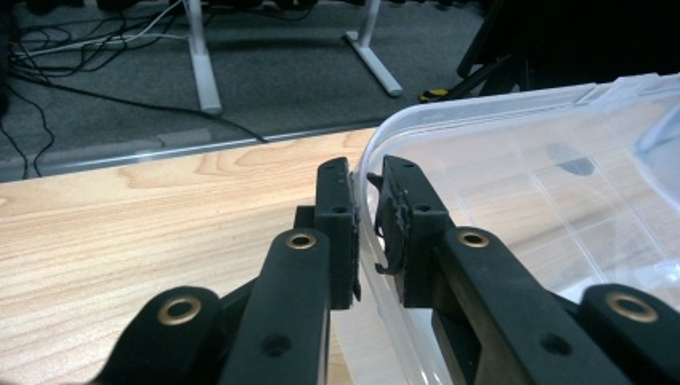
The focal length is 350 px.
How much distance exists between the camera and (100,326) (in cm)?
18.0

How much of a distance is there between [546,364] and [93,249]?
23.5 cm

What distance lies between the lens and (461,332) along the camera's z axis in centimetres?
7.2

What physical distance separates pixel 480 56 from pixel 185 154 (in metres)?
1.08

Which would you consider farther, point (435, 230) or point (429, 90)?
point (429, 90)

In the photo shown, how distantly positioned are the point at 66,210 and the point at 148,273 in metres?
0.07

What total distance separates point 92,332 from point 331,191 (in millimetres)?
166

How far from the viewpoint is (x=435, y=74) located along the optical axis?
5.643ft

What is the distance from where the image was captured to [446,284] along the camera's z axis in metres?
0.08

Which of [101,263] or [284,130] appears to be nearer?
[101,263]

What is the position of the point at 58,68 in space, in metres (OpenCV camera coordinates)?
(-1.007, -0.446, 1.236)

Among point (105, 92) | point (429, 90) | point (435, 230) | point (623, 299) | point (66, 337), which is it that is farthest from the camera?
point (429, 90)

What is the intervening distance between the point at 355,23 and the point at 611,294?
6.797ft

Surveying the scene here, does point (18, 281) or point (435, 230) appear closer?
point (435, 230)

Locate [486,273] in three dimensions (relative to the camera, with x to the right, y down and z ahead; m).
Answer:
(0.028, 0.015, 0.065)

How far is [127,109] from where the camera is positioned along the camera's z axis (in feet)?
3.87

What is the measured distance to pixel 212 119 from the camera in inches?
48.54

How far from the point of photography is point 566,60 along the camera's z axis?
3.628ft

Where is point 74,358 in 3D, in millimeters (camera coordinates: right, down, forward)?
(-130, 81, 169)

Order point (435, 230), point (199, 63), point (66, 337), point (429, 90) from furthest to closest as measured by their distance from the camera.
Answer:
point (429, 90) → point (199, 63) → point (66, 337) → point (435, 230)

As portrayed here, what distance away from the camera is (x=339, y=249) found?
85mm

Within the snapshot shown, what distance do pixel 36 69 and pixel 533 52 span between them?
1.72 metres

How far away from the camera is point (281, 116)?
1.32 m
